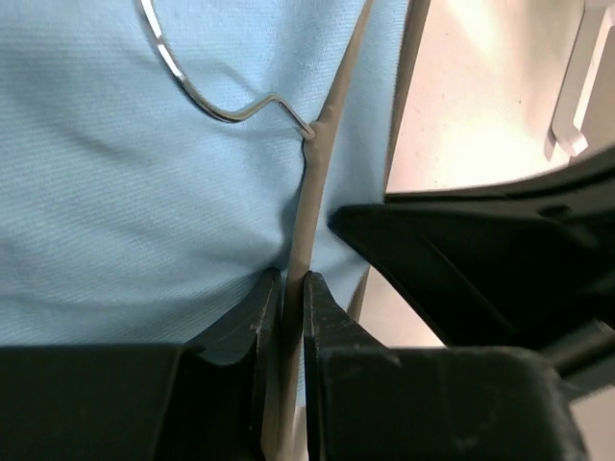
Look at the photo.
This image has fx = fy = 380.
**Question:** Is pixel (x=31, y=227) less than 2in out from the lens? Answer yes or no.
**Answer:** No

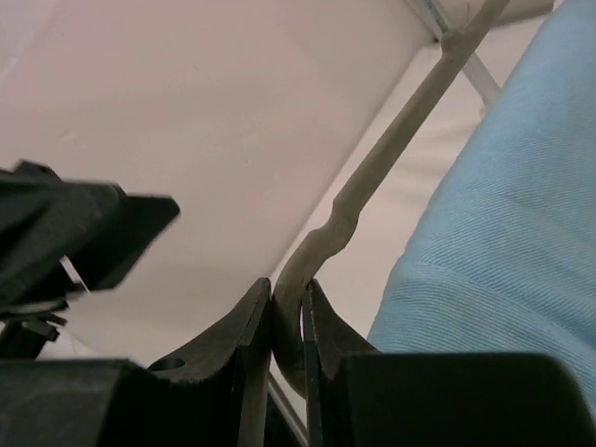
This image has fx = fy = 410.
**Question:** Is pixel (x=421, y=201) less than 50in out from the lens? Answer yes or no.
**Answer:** Yes

